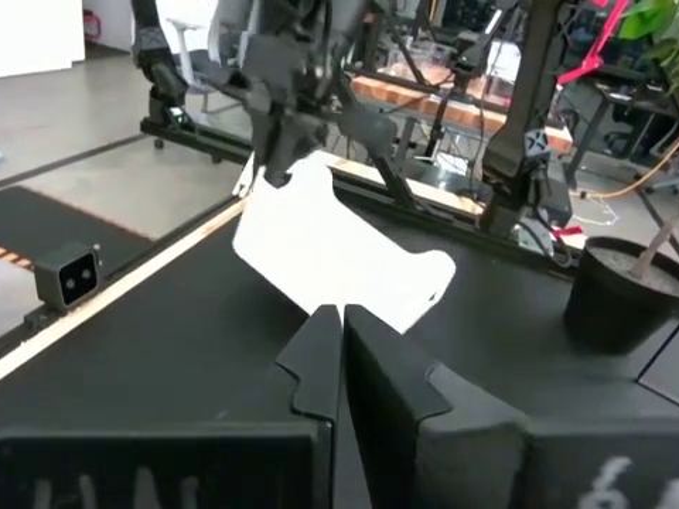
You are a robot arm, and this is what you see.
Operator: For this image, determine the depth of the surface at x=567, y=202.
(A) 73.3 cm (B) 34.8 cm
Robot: A
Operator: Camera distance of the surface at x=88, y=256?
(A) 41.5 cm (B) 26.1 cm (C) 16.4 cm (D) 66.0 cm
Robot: A
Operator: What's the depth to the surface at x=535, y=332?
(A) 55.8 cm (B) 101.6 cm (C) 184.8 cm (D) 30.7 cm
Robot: A
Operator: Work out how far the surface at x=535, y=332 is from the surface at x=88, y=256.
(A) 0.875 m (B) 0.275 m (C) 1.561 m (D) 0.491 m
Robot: D
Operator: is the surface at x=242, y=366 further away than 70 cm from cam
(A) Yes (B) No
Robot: B
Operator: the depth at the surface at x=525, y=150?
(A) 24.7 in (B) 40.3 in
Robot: A
